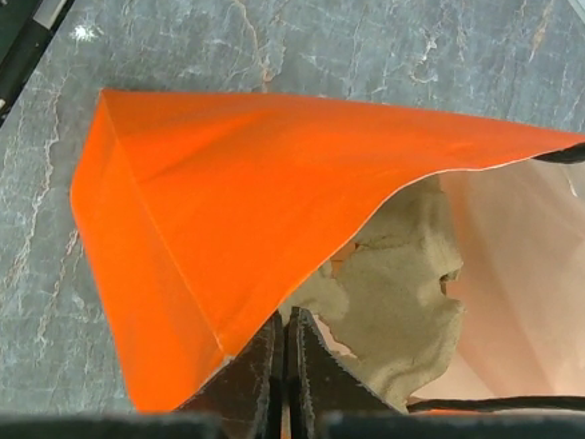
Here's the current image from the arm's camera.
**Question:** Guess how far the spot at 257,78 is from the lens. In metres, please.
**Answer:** 0.361 m.

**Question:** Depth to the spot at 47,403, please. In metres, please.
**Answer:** Maybe 0.330 m.

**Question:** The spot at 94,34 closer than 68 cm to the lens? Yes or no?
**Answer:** Yes

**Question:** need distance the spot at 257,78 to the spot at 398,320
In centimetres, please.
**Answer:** approx 22.6 cm

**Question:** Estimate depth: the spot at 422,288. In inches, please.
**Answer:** Looks like 7.7 in.

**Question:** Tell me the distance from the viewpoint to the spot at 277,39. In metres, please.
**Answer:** Close to 0.363 m.

